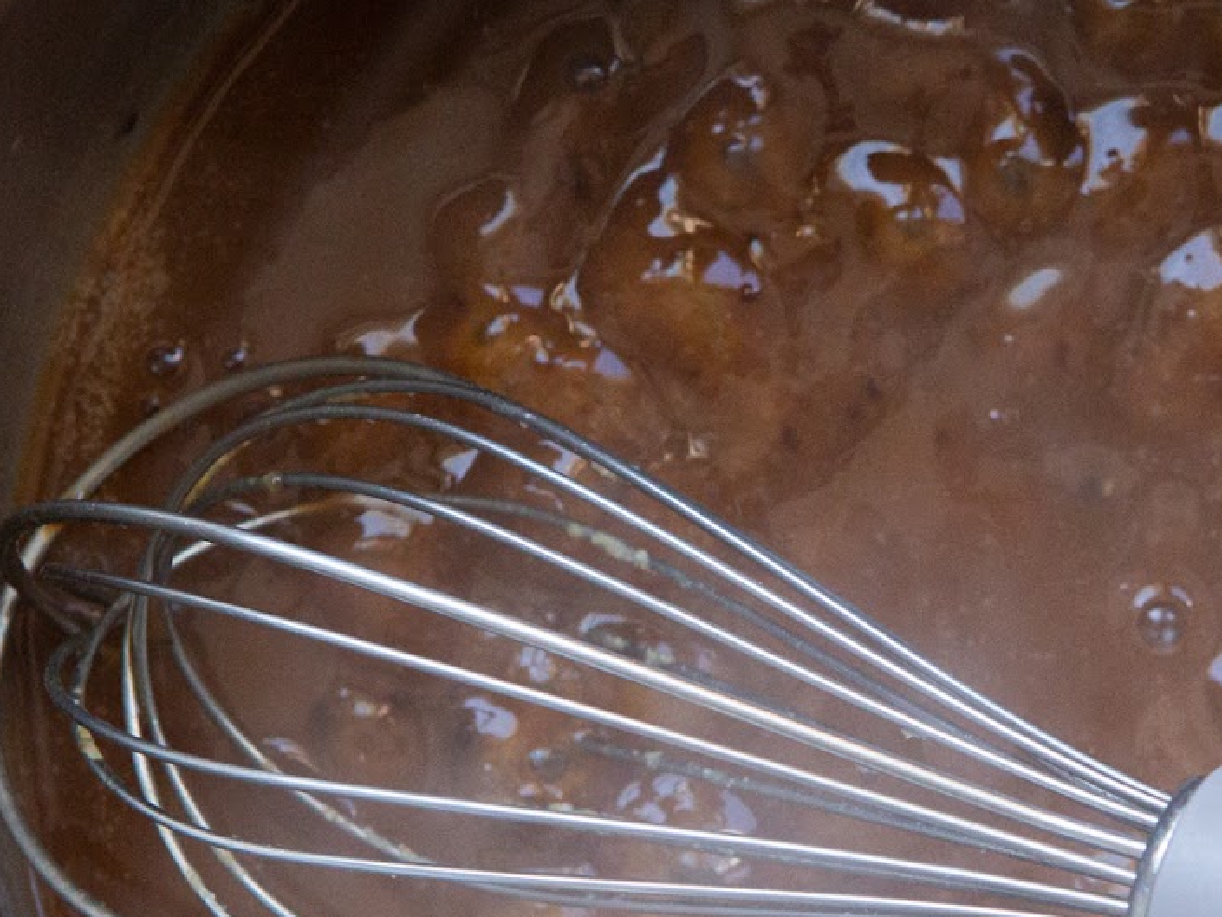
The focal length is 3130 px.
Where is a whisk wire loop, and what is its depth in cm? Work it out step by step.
Location: (621, 699)
Opposite edges: (6, 574), (1137, 865)
Size in pixels = √((1137 − 6)² + (865 − 574)²) = 1168 px
Real size ≈ 12.1 cm
Depth = focal length × real size / size in pixels = 3130 × 12.1 / 1168 = 32.4 cm
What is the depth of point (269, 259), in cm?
32.9
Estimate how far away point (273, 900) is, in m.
0.317
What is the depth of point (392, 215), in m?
0.328
